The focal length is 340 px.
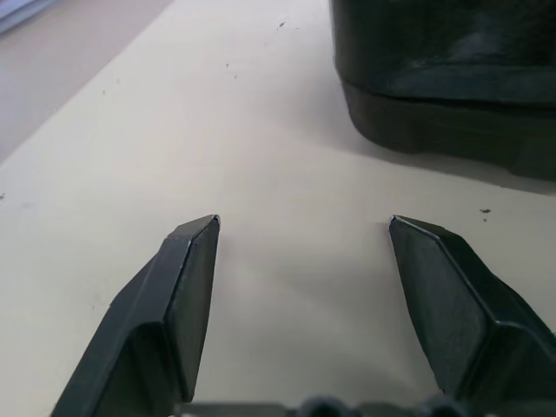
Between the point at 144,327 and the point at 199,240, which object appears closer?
the point at 144,327

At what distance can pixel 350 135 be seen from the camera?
5.07 inches

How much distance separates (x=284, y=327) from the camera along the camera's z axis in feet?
0.301

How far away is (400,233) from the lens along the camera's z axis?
98mm

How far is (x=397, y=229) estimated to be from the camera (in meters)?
0.099

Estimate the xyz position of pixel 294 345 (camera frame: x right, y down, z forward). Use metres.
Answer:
(0.004, 0.035, 0.088)

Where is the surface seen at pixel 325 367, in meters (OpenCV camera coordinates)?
(0.012, 0.038, 0.083)

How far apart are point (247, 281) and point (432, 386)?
54 millimetres

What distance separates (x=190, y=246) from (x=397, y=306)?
0.053 meters

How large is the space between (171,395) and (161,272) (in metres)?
0.024

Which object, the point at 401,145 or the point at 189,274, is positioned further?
the point at 401,145

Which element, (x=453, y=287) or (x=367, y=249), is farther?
(x=367, y=249)

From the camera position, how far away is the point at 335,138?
5.08 inches

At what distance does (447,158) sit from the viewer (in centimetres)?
11.3

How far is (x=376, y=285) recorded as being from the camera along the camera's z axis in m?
0.092

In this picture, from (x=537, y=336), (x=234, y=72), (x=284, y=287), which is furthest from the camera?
(x=234, y=72)

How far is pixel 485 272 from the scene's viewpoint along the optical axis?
0.067m

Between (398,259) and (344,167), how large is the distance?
1.53 inches

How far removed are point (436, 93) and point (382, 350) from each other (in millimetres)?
68

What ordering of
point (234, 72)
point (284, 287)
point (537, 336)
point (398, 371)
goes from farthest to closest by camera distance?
1. point (234, 72)
2. point (284, 287)
3. point (398, 371)
4. point (537, 336)

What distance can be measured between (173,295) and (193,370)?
0.065ft

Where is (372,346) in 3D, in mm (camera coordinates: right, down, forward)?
(23, 33, 83)

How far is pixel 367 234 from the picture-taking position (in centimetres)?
10.4
